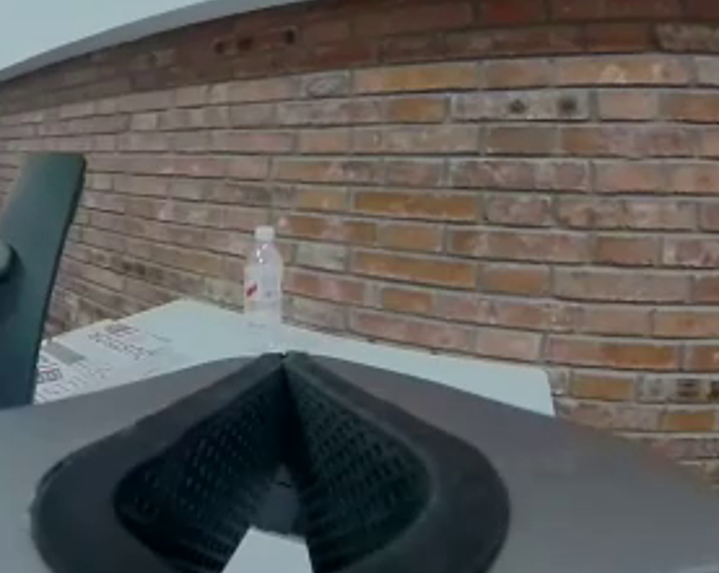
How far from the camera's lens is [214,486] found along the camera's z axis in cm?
8.7

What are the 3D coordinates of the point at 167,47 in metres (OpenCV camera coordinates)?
(-0.500, -0.611, 0.813)

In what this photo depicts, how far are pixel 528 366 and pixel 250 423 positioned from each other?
71.2 cm

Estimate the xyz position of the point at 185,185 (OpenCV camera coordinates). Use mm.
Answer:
(-428, -236, 885)

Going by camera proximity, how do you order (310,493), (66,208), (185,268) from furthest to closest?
(185,268) > (66,208) > (310,493)

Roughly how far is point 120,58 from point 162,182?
436 millimetres

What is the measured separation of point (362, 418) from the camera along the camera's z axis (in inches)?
3.53

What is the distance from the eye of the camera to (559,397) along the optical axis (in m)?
0.72

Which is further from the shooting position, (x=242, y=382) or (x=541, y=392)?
(x=541, y=392)

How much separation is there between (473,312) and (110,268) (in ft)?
3.28

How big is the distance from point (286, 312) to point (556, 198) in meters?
0.57

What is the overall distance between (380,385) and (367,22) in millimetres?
763

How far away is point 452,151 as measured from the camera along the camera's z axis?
2.207ft

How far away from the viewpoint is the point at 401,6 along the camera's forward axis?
2.051 ft

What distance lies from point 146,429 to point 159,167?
1.01m

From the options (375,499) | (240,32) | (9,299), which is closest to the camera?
(375,499)

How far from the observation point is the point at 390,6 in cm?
63.1

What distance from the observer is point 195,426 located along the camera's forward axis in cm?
7.9

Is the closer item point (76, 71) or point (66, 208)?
point (66, 208)

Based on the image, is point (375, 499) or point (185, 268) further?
point (185, 268)

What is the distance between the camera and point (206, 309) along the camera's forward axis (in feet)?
2.96

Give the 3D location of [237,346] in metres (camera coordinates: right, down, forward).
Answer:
(-0.227, 0.120, 0.744)

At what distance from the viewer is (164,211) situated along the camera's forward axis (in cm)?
92.8
